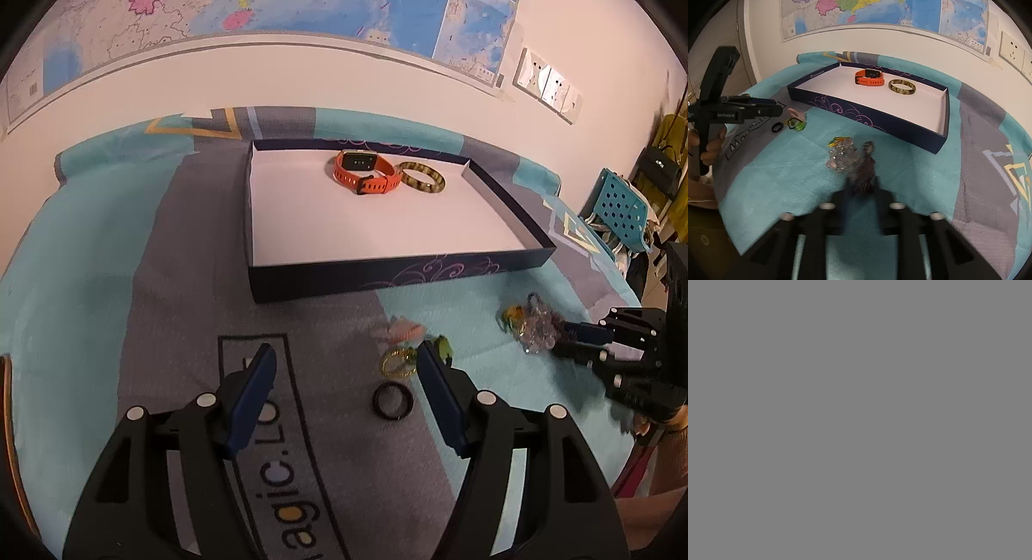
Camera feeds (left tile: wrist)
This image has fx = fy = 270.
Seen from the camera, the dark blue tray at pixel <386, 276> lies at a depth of 16.8 centimetres.
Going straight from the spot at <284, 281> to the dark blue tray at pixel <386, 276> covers 6.5 centimetres.
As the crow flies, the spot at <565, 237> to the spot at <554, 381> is 29.0 centimetres.
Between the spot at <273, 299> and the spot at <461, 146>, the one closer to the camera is the spot at <273, 299>.
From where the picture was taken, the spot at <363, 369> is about 14.0 centimetres away.
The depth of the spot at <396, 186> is 27.3 centimetres.
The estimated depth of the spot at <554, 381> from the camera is 14.9 centimetres.
